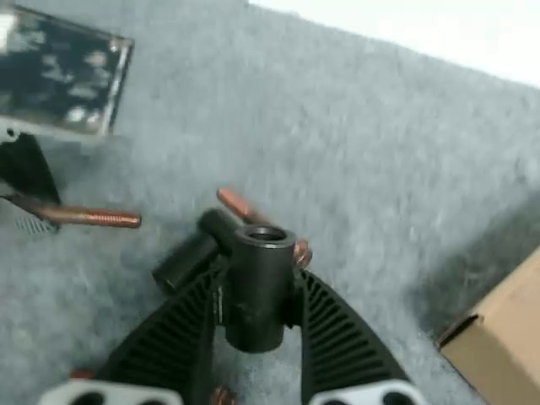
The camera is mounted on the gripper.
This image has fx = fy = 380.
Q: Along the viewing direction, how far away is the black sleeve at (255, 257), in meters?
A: 0.115 m
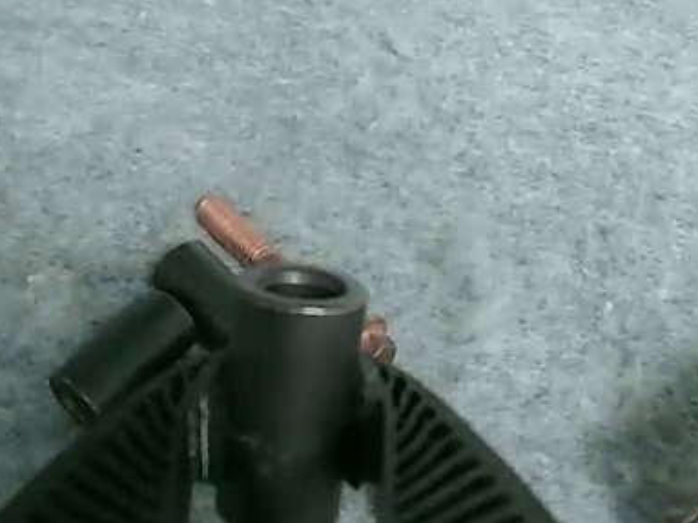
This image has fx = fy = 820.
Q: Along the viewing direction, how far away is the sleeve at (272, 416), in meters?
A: 0.117 m
